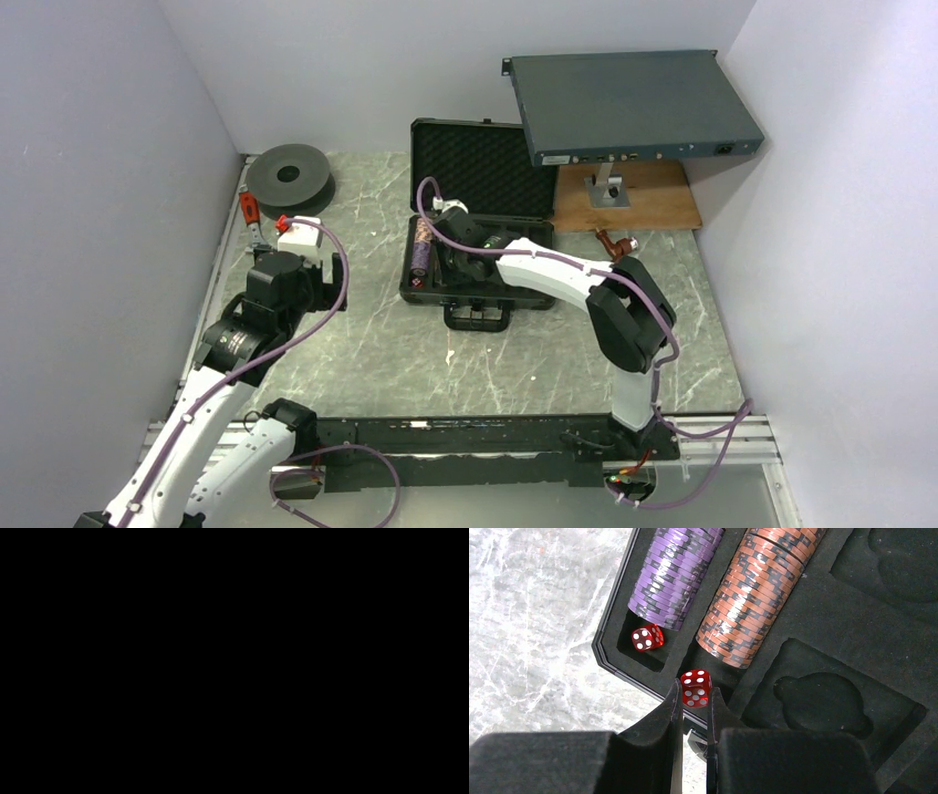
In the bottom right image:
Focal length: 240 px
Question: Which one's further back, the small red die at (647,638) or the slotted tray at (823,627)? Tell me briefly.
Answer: The small red die sits farther back.

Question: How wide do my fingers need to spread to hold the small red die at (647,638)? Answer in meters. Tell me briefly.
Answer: About 0.023 m.

